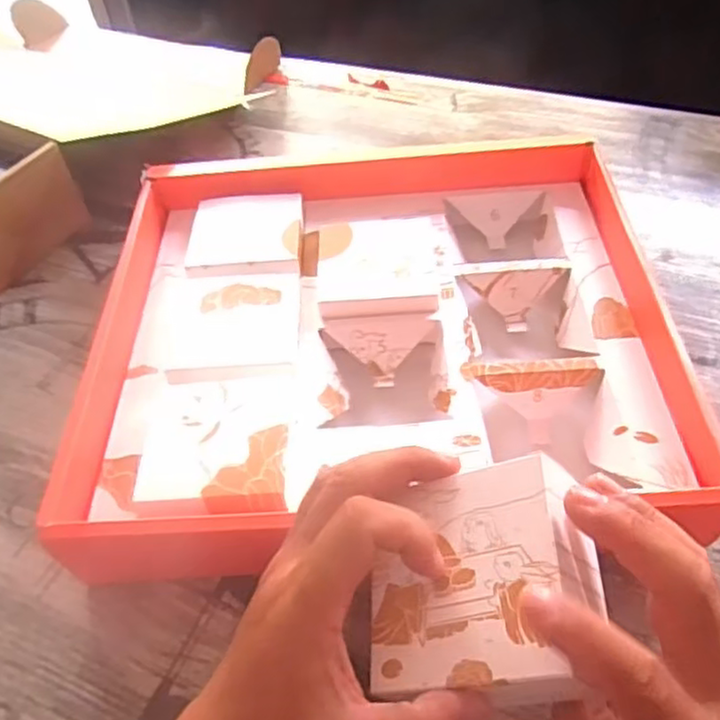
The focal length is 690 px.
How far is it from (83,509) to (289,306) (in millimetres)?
190

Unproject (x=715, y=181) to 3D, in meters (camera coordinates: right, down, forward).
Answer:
(0.324, -0.163, 0.624)

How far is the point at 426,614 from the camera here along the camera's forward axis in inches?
11.11

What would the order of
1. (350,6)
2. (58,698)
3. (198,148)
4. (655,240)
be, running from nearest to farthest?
1. (58,698)
2. (655,240)
3. (198,148)
4. (350,6)

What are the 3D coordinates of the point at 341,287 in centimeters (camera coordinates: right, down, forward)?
(-1.3, -5.2, 49.7)

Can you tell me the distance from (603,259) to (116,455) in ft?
1.219

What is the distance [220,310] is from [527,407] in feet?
0.726

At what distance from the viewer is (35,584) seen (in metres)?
0.423

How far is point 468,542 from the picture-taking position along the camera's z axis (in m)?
0.287

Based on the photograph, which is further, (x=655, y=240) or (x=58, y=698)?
(x=655, y=240)

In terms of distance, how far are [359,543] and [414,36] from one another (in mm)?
2091

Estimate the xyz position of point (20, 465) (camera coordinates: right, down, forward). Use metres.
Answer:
(-0.234, 0.072, 0.484)

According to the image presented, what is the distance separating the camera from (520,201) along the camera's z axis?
576mm

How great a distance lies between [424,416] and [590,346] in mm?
123

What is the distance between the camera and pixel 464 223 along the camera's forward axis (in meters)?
0.586

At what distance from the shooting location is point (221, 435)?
41.5cm

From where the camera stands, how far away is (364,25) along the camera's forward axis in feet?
7.237

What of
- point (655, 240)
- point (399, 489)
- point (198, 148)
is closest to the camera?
point (399, 489)

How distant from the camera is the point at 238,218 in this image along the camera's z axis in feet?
1.824

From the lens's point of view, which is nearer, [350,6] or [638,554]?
[638,554]

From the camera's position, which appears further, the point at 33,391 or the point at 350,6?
the point at 350,6

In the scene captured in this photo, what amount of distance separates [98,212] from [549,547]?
0.548 m

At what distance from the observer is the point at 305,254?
0.544 meters
